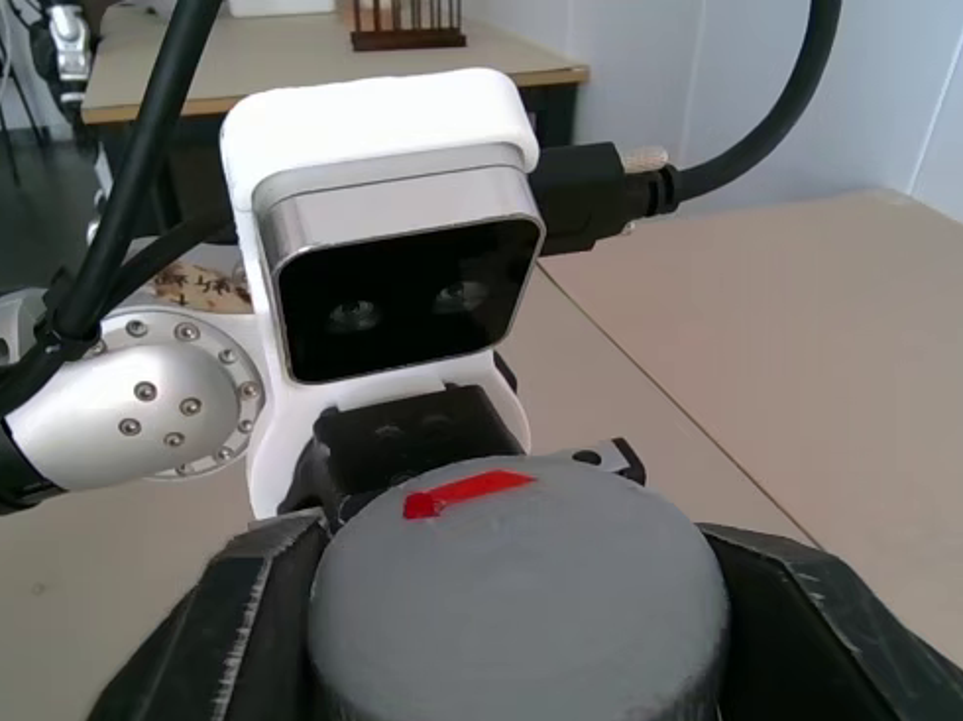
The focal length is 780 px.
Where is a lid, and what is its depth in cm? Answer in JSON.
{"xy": [513, 619], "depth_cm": 8.1}
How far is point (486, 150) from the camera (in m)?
0.11
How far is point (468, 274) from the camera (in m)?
0.12
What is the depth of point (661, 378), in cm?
49.9
